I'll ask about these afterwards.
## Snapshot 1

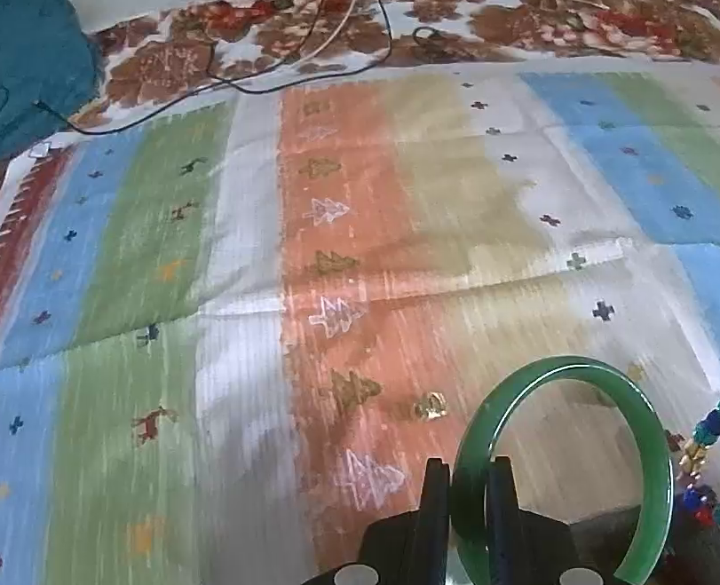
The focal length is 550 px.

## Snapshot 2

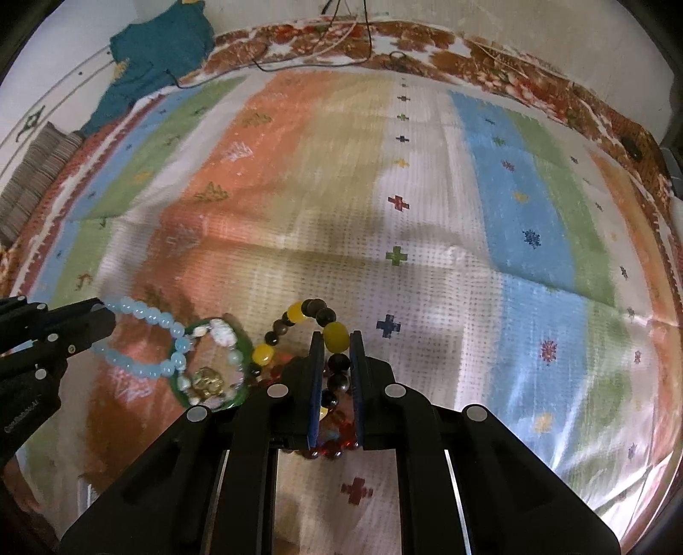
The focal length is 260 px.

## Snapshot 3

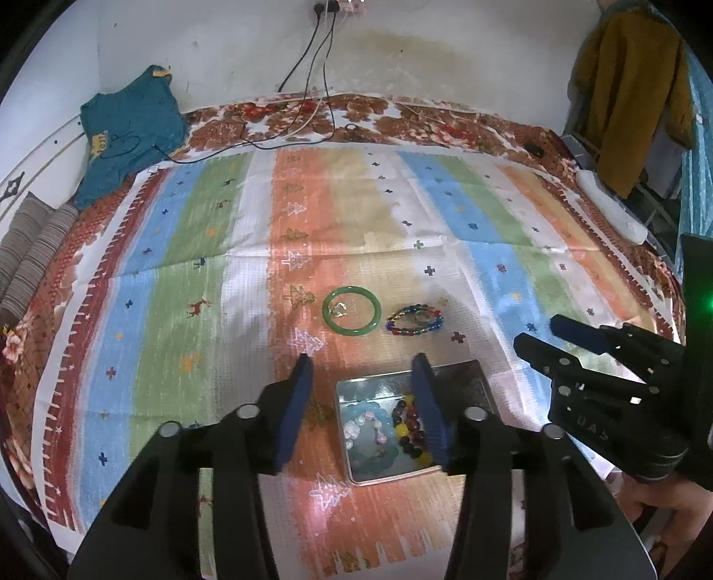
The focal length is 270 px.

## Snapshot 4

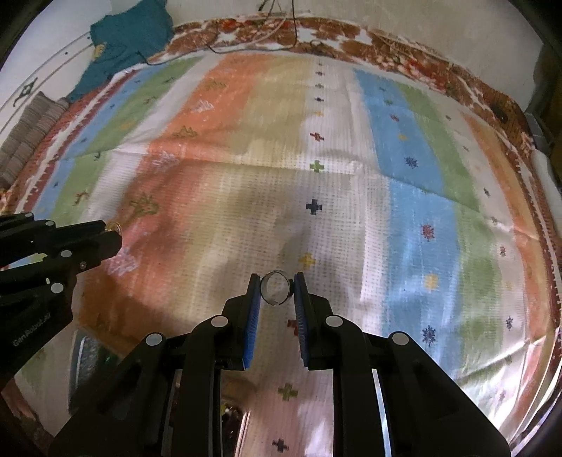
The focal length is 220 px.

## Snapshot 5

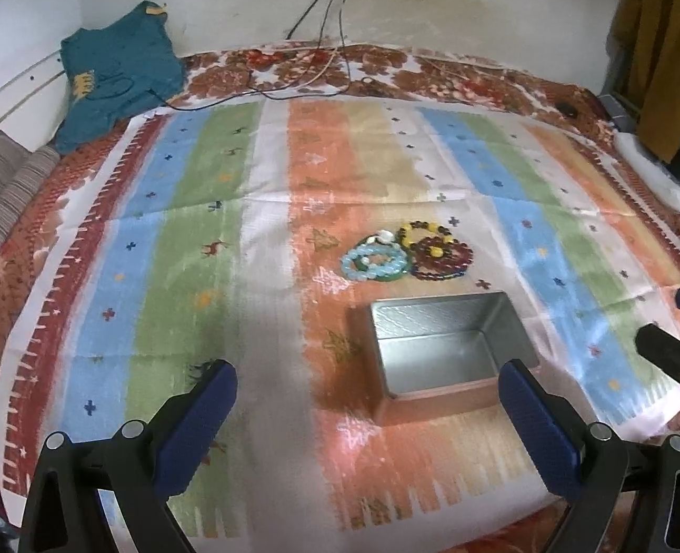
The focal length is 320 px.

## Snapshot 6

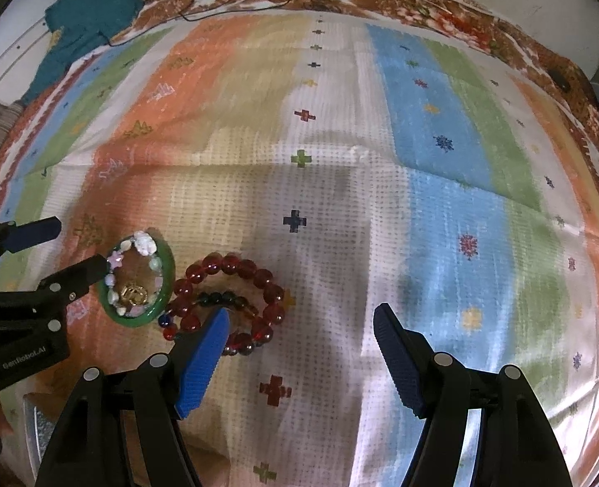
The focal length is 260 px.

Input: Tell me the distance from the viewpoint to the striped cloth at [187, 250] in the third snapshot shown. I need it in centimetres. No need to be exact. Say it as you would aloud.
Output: thirty-seven centimetres
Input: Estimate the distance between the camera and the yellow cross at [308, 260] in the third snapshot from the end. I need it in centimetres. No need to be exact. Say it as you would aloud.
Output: nineteen centimetres
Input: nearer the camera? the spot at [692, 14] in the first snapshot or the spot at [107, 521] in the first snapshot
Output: the spot at [107, 521] in the first snapshot
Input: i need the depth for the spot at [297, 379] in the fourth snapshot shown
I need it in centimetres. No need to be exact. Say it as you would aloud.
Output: fourteen centimetres
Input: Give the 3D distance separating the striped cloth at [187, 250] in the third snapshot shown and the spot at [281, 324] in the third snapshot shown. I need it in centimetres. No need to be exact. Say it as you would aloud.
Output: twenty-two centimetres
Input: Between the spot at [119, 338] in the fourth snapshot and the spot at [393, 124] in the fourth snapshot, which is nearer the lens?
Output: the spot at [119, 338] in the fourth snapshot
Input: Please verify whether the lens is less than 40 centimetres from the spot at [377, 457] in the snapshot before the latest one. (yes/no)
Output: yes
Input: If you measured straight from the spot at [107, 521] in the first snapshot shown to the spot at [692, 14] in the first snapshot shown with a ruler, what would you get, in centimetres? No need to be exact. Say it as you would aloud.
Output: one hundred fourteen centimetres
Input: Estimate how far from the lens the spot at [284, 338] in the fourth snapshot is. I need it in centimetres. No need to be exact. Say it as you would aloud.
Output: sixteen centimetres
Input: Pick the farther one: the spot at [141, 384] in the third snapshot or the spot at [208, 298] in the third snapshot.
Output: the spot at [208, 298] in the third snapshot
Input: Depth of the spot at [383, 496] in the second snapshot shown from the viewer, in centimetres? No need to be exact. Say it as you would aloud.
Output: twelve centimetres
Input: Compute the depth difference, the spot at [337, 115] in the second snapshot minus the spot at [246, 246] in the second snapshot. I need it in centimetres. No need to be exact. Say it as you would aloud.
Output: nine centimetres
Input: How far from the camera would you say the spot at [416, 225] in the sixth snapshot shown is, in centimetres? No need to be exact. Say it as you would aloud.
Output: seventeen centimetres
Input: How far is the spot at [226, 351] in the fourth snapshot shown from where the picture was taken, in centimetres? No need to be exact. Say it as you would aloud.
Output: seven centimetres
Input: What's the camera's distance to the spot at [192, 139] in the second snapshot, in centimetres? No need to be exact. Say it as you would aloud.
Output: twenty-nine centimetres
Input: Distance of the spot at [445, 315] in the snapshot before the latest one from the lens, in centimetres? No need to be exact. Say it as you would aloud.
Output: thirty centimetres
